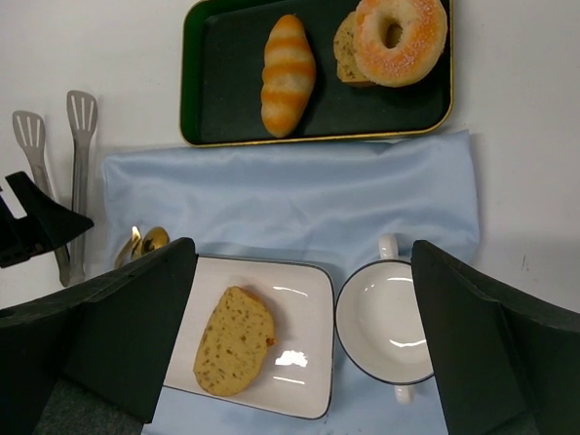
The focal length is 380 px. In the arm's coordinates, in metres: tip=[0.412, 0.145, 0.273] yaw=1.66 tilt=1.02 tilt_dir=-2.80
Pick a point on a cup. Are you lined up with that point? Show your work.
Cup: pixel (380, 332)
Spot straight below the gripper: (399, 241)
Error right in the image ≈ -0.023 m
Error up in the image ≈ -0.087 m
Image right, in the arm's axes = (cos(yaw), sin(yaw)) = (cos(1.66), sin(1.66)) = (-0.089, 0.996)
Image up, in the arm's axes = (-sin(yaw), cos(yaw)) = (-0.996, -0.089)
Move = error right · image right + error up · image up = -0.023 · (-0.089, 0.996) + (-0.087) · (-0.996, -0.089) = (0.089, -0.015) m
Goal = tip + move = (0.412, 0.145) + (0.089, -0.015) = (0.501, 0.130) m
Distance to move = √(0.089² + (-0.015)²) = 0.090 m
Lined up (within 0.02 m)? 0.090 ≥ 0.02, so no
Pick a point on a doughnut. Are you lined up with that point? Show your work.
Doughnut: pixel (400, 1)
Spot straight below the gripper: (399, 241)
Error right in the image ≈ 0.010 m
Error up in the image ≈ 0.209 m
Image right, in the arm's axes = (cos(yaw), sin(yaw)) = (cos(1.66), sin(1.66)) = (-0.089, 0.996)
Image up, in the arm's axes = (-sin(yaw), cos(yaw)) = (-0.996, -0.089)
Move = error right · image right + error up · image up = 0.010 · (-0.089, 0.996) + 0.209 · (-0.996, -0.089) = (-0.209, -0.009) m
Goal = tip + move = (0.412, 0.145) + (-0.209, -0.009) = (0.203, 0.136) m
Distance to move = √((-0.209)² + (-0.009)²) = 0.209 m
Lined up (within 0.02 m)? 0.209 ≥ 0.02, so no
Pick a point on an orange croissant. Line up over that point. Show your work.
Orange croissant: pixel (290, 73)
Spot straight below the gripper: (399, 241)
Error right in the image ≈ -0.107 m
Error up in the image ≈ 0.170 m
Image right, in the arm's axes = (cos(yaw), sin(yaw)) = (cos(1.66), sin(1.66)) = (-0.089, 0.996)
Image up, in the arm's axes = (-sin(yaw), cos(yaw)) = (-0.996, -0.089)
Move = error right · image right + error up · image up = -0.107 · (-0.089, 0.996) + 0.170 · (-0.996, -0.089) = (-0.160, -0.122) m
Goal = tip + move = (0.412, 0.145) + (-0.160, -0.122) = (0.252, 0.023) m
Distance to move = √((-0.160)² + (-0.122)²) = 0.201 m
Lined up already (within 0.02 m)? 0.201 ≥ 0.02, so no
